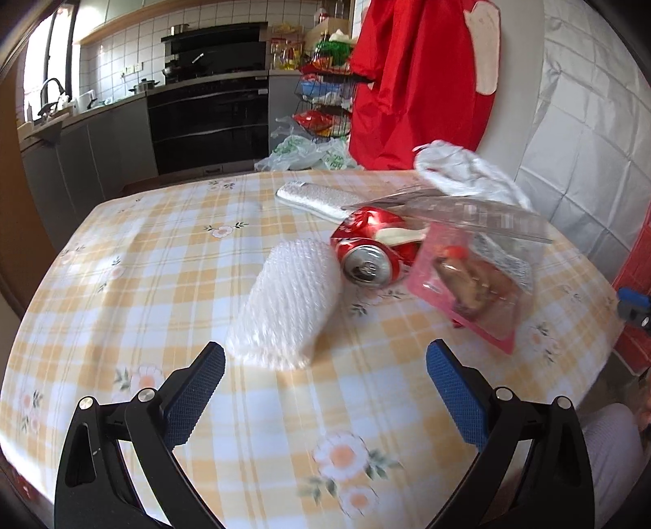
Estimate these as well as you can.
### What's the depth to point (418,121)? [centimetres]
Approximately 47.5 centimetres

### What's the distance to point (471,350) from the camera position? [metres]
Approximately 0.213 metres

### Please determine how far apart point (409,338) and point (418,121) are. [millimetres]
Approximately 500 millimetres

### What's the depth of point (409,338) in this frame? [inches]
Approximately 8.8 inches

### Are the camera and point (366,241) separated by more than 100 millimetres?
Yes

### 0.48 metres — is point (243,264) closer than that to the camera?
Yes

